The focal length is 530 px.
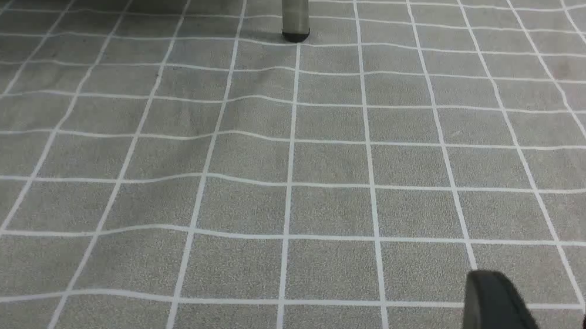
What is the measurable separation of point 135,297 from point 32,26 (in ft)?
0.924

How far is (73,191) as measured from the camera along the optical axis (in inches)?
11.77

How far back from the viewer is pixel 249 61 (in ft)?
1.313

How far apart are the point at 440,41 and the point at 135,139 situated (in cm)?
24.9

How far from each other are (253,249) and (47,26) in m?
0.280

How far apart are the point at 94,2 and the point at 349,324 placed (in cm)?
36.2

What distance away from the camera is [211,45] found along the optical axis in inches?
16.36

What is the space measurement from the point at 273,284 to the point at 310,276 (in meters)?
0.018

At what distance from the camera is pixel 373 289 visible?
0.249m

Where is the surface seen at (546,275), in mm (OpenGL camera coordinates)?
(126, -55, -254)

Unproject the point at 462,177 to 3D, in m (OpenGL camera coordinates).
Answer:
(0.100, -0.008, -0.307)

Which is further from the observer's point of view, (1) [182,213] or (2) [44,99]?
(2) [44,99]

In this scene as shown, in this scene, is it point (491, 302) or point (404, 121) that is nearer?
point (491, 302)

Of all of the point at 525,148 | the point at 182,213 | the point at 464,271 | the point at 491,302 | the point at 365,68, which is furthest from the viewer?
the point at 365,68

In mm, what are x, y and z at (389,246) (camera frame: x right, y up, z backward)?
(49, -42, -269)

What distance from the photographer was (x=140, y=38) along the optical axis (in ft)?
1.383

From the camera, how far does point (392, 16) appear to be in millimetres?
458

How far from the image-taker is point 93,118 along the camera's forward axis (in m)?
0.347

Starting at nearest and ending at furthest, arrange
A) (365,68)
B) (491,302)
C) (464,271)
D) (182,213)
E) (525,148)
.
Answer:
(491,302)
(464,271)
(182,213)
(525,148)
(365,68)

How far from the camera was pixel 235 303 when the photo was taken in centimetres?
24.4

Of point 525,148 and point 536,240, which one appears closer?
point 536,240

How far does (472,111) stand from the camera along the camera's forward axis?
0.357 m

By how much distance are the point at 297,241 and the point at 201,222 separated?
0.171ft
